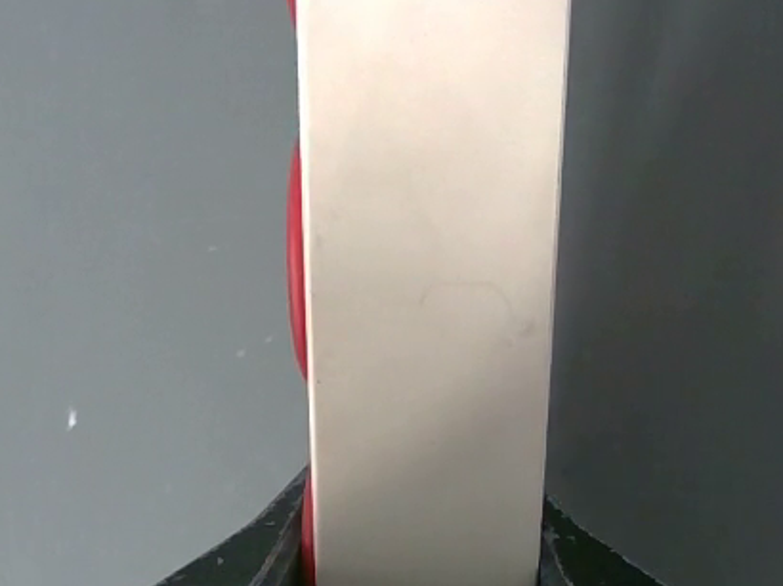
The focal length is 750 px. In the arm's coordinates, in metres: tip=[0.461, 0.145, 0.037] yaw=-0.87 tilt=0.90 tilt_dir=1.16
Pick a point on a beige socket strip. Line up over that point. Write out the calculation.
Beige socket strip: at (432, 14)
Going straight down, the gripper lands at: (462, 463)
Error right in the image ≈ 0.034 m, ignoring height (the point only appears left of the landing spot because of the viewpoint)
Error up in the image ≈ 0.065 m
Image right, in the arm's axes = (cos(yaw), sin(yaw)) = (cos(-0.87), sin(-0.87)) = (0.645, -0.764)
Image up, in the arm's axes = (-sin(yaw), cos(yaw)) = (0.764, 0.645)
Move = error right × image right + error up × image up = 0.034 × (0.645, -0.764) + 0.065 × (0.764, 0.645) = (0.072, 0.016) m
New position = tip + move = (0.461, 0.145) + (0.072, 0.016) = (0.533, 0.161) m
Distance to move = √(0.072² + 0.016²) = 0.074 m
Lined up before moving (within 0.02 m)? 0.074 ≥ 0.02, so no
